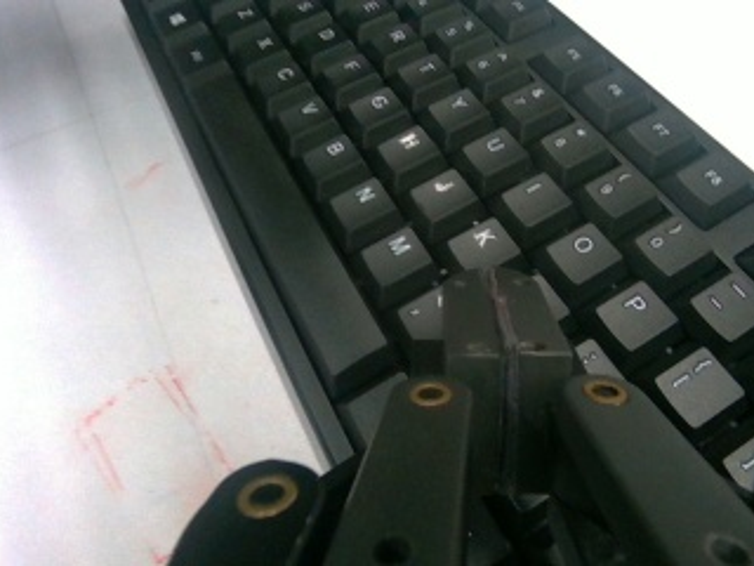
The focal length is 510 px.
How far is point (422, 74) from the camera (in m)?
0.154
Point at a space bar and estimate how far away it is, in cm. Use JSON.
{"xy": [345, 340], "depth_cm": 11.7}
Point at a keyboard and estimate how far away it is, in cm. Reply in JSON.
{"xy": [427, 140], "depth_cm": 14.1}
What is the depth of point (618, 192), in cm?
12.9
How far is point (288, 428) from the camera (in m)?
0.126
